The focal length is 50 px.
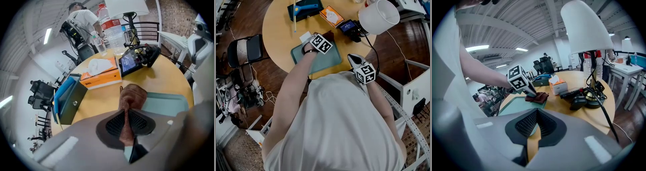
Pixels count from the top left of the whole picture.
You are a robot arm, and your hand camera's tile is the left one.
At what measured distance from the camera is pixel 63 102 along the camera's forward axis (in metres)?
0.172

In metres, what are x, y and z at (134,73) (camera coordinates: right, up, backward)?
(0.113, 0.048, -0.191)

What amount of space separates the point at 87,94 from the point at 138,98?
210mm

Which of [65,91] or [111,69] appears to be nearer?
[111,69]

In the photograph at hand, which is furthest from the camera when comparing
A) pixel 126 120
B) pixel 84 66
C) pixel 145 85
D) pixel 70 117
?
pixel 84 66

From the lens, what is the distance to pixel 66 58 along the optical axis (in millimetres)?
2852

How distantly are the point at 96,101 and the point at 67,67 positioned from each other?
4234 mm

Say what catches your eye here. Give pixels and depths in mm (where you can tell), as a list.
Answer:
- orange box (100, 77): 163 mm
- bottle (112, 30)

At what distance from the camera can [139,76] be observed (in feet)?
0.584

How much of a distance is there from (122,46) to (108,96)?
296mm

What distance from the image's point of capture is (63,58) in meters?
2.664

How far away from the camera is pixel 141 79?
0.548ft

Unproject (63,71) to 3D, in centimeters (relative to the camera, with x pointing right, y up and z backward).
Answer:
(-306.9, 95.0, -281.3)

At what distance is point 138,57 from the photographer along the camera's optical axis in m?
0.154

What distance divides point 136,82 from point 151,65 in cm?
9.8

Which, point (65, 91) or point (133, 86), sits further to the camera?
point (65, 91)

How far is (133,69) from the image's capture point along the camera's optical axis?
0.539ft

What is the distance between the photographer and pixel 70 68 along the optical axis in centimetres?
316.5
